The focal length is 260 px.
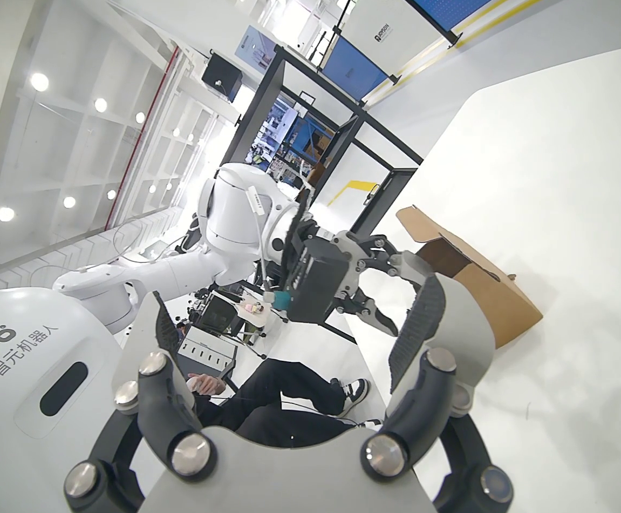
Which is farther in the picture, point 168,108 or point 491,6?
point 168,108

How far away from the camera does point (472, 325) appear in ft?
0.255

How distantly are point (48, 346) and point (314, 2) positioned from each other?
5.599 meters

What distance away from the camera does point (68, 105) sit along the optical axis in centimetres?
311.7

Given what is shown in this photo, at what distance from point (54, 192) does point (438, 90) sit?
4941 millimetres

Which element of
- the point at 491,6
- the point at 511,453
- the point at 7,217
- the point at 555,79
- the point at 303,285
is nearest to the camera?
the point at 303,285

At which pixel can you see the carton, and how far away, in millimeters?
(480, 283), 254 millimeters

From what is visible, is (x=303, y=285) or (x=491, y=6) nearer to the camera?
(x=303, y=285)

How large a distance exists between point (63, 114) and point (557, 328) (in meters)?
4.930

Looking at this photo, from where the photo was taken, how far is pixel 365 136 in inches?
145.10

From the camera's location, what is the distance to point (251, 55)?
387.9 centimetres

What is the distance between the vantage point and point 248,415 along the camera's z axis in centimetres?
89.4

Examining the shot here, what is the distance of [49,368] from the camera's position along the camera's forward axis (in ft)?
0.796

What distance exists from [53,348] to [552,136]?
692mm

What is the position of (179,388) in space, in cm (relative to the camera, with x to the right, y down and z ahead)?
(-3.9, 4.0, 7.4)

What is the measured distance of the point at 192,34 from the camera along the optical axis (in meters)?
3.579

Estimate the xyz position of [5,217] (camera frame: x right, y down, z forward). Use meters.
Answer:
(-3.833, -0.497, 2.891)

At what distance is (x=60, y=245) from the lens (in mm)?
3700
